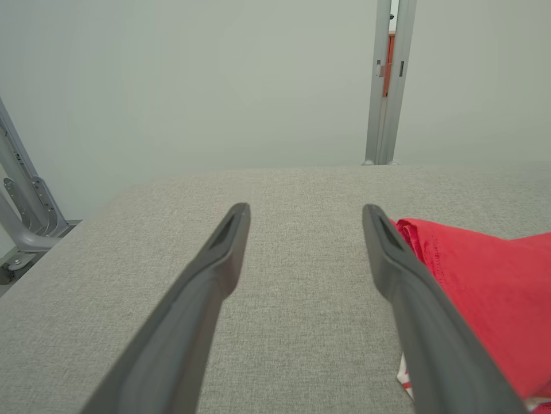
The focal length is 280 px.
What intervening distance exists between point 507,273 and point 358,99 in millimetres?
598

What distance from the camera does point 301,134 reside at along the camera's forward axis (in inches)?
29.55

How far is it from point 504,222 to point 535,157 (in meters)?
0.646

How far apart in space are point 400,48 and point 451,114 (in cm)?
21.9

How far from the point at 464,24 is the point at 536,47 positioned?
191 millimetres

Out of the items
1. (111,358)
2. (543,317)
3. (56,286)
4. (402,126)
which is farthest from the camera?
(402,126)

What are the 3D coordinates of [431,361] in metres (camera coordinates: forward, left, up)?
(0.057, -0.033, -0.033)

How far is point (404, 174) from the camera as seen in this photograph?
42.0 cm

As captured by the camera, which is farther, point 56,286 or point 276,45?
point 276,45

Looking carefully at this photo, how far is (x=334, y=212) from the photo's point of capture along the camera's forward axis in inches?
13.35

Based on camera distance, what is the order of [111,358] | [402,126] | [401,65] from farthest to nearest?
[402,126] → [401,65] → [111,358]

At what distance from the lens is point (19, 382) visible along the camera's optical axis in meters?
0.213

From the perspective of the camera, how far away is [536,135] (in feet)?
2.217

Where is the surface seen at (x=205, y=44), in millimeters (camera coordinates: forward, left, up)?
(653, 164, 383)

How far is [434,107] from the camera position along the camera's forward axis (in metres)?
0.670

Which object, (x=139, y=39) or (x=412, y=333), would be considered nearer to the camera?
(x=412, y=333)

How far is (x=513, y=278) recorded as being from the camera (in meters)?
0.184

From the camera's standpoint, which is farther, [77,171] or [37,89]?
[77,171]

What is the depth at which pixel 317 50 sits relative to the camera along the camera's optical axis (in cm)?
63.8

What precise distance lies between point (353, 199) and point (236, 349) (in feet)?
0.754

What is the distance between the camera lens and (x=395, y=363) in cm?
19.2

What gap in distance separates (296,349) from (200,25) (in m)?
0.698

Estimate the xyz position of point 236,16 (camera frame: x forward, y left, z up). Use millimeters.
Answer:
(616, 86, 430)
